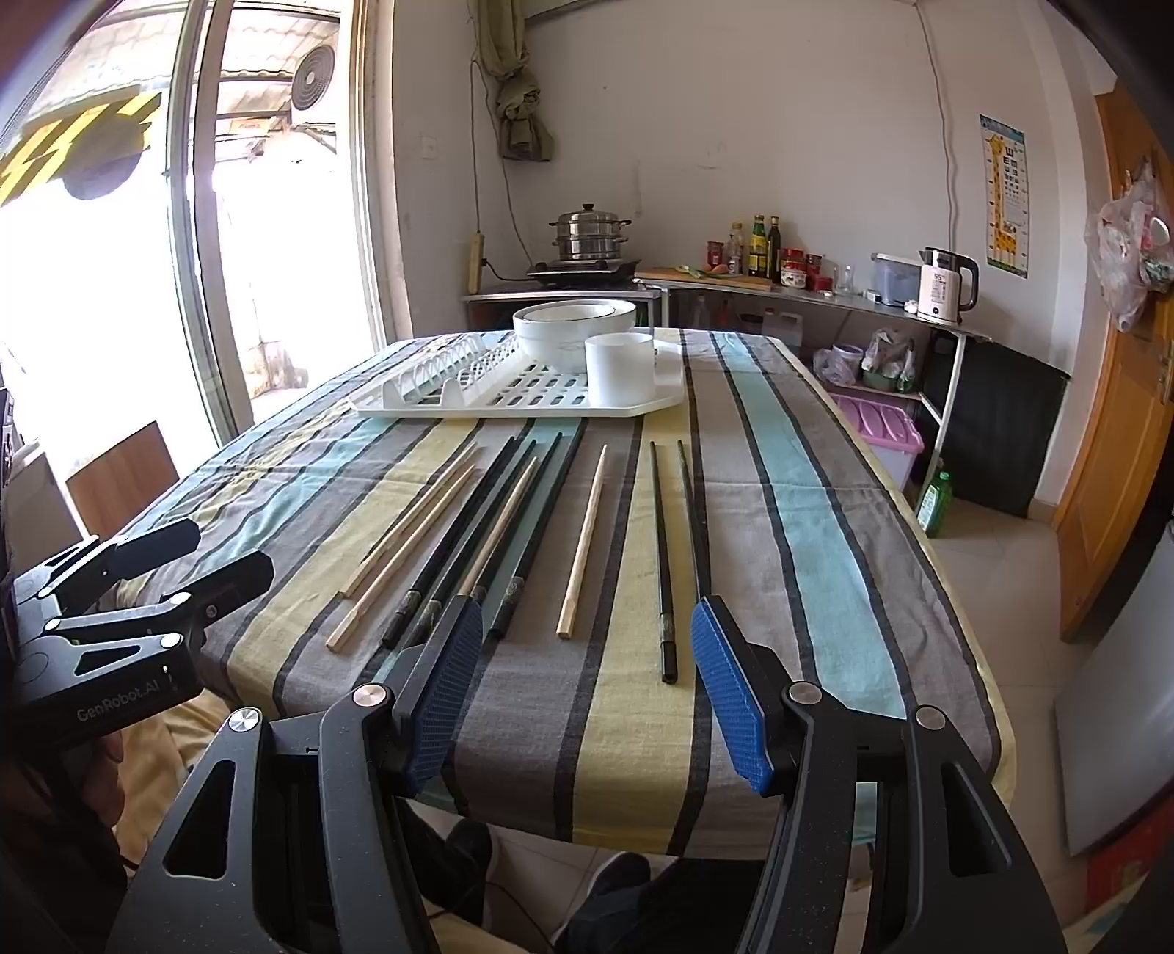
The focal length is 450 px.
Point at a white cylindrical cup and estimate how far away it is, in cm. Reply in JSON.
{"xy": [621, 362], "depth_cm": 39.6}
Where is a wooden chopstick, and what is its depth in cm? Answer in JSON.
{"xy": [564, 627], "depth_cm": 20.9}
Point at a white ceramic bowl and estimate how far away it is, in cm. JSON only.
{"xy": [552, 332], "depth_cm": 47.7}
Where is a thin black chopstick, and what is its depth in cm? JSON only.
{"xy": [515, 584], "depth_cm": 23.5}
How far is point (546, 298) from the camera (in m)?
1.38
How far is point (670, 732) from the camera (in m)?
0.16
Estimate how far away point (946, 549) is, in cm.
117.0
